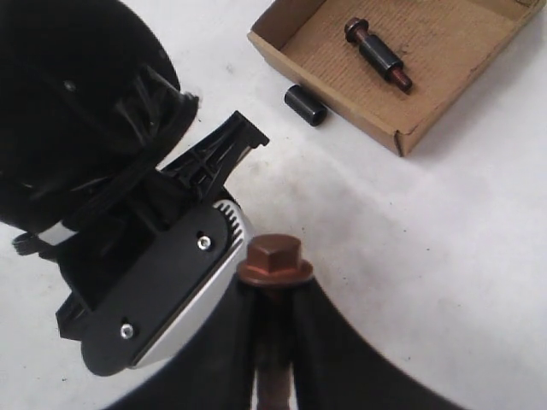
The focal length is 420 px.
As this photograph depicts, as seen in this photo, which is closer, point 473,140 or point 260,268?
point 260,268

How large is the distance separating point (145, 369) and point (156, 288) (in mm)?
184

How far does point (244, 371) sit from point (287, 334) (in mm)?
29

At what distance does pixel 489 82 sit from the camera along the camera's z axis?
0.295 meters

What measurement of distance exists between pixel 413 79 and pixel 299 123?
0.091 m

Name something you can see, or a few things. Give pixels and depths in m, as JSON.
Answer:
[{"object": "copper bolt", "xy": [273, 260], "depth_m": 0.103}, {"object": "cardboard box", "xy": [341, 96], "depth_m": 0.285}]

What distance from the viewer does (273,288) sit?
0.330ft

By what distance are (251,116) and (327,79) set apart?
70mm

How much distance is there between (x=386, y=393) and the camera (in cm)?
6.3

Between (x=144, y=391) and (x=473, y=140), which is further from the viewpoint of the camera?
(x=473, y=140)

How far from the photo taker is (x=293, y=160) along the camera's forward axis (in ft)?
1.076

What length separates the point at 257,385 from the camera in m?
0.107

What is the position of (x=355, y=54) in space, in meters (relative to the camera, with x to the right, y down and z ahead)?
(0.066, -0.106, 0.339)

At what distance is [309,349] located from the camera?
0.267 ft

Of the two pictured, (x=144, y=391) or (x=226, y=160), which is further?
(x=226, y=160)

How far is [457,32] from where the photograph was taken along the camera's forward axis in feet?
1.029

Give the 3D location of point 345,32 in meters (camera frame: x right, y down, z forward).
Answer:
(0.057, -0.121, 0.332)

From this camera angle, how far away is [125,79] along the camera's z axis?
160mm
